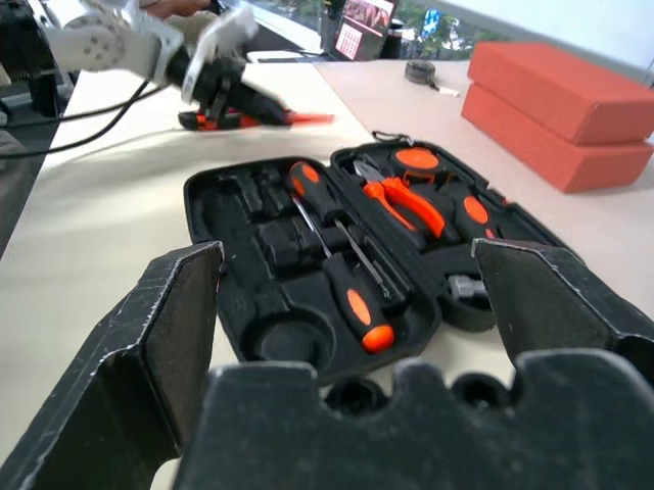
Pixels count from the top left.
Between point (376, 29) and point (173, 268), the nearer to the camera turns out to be point (173, 268).
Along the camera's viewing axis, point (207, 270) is 8.8 centimetres out.
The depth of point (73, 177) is 40.9 centimetres.
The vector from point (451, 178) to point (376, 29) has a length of 67.6 centimetres.
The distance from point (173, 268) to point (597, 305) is 7.0 centimetres.
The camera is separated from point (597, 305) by 6.1 centimetres.
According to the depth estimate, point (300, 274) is 32.0 centimetres from the camera.
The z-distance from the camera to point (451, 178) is 42.8 centimetres.
